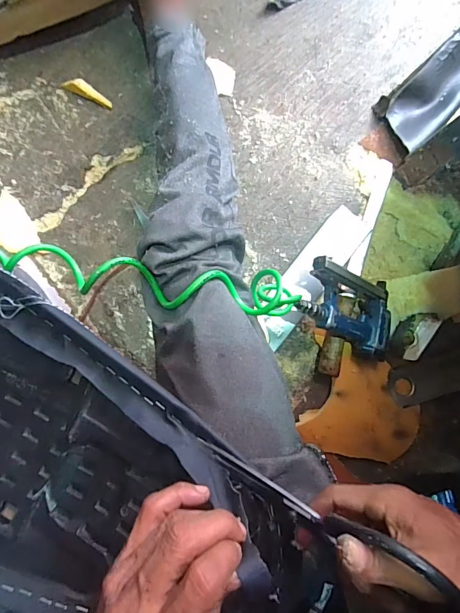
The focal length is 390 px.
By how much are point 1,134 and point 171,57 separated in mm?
324

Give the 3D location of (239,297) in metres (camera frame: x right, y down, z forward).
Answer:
(0.012, -0.010, 0.456)

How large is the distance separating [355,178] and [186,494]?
0.625 metres

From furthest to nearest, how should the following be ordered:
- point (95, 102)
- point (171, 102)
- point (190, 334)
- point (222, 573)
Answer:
point (95, 102) > point (171, 102) > point (190, 334) > point (222, 573)

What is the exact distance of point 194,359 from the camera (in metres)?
0.418

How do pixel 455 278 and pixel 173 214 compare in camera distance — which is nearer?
pixel 173 214

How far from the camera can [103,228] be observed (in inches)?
26.94

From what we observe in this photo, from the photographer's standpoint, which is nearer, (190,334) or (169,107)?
(190,334)

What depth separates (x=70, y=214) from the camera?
683mm

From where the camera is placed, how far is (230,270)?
461 mm

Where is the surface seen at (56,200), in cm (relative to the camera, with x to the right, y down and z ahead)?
(-29.0, -17.7, 68.3)

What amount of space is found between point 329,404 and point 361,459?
122 millimetres

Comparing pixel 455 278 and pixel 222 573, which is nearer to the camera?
pixel 222 573

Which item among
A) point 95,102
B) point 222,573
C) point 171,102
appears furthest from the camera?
point 95,102

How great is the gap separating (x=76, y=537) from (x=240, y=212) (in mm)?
534

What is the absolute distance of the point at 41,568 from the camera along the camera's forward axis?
33.6cm

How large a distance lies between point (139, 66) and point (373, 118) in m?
0.413

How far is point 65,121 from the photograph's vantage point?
0.673m

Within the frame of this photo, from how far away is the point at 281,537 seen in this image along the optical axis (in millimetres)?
319

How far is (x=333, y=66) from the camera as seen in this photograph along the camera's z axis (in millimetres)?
698

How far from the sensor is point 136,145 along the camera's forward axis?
0.686 meters

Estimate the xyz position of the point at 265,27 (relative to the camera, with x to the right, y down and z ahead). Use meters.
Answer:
(0.063, -0.485, 0.690)

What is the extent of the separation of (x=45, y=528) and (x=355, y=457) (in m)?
0.520
